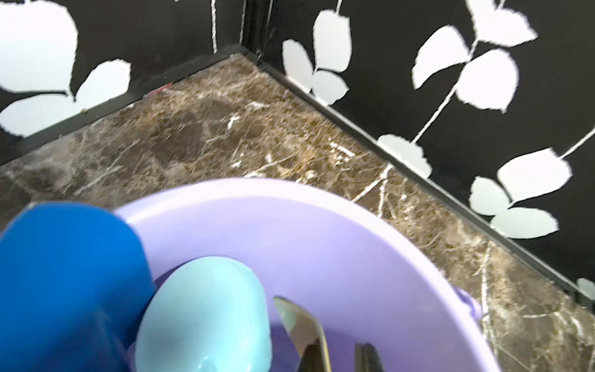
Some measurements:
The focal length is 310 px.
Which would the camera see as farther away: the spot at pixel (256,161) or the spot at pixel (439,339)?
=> The spot at pixel (256,161).
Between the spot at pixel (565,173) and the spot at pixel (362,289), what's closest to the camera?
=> The spot at pixel (362,289).
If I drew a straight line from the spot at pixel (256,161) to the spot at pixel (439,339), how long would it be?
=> About 11.8 inches.
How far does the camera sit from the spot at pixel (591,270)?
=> About 17.2 inches.
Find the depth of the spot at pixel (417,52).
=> About 16.8 inches.
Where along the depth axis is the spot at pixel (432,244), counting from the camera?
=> About 15.5 inches.
